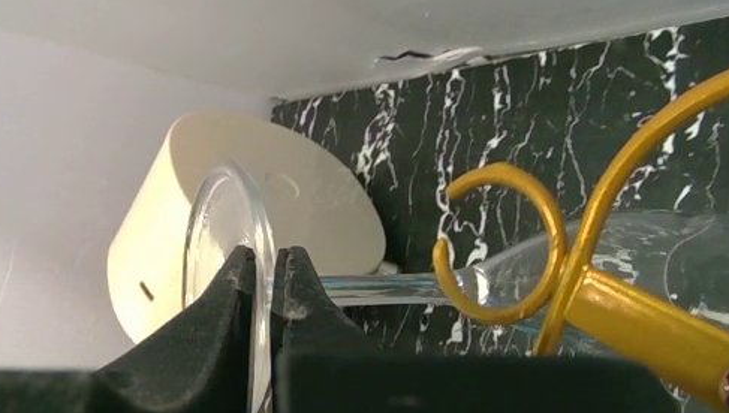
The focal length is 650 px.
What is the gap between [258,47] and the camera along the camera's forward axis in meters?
0.741

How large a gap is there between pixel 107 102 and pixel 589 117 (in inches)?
24.32

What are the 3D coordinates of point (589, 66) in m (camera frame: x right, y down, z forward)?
(0.180, -0.113, 0.538)

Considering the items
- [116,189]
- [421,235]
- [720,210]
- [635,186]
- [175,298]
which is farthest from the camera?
[116,189]

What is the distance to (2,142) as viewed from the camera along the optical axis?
77.1 cm

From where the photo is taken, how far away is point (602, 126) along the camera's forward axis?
1.706ft

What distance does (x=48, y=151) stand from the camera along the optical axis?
80.4 centimetres

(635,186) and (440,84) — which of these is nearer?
(635,186)

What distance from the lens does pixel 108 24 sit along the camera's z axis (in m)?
0.718

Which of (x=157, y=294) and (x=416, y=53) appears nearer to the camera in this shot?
(x=157, y=294)

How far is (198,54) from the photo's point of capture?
0.797 meters

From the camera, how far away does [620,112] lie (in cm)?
51.0

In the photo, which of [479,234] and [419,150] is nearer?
[479,234]

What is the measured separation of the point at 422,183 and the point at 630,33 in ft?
0.794

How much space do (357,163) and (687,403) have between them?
17.10 inches

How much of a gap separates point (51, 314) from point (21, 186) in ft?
0.562

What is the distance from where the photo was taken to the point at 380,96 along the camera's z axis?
0.753 metres

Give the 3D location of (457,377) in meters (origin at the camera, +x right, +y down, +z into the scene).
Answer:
(0.005, 0.009, 0.035)

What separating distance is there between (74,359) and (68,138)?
293 millimetres

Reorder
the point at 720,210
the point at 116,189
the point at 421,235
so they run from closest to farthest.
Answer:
the point at 720,210, the point at 421,235, the point at 116,189

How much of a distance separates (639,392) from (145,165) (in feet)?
2.972

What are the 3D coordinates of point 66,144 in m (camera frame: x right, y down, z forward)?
(-0.393, -0.082, 0.818)

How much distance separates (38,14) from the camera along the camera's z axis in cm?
70.2
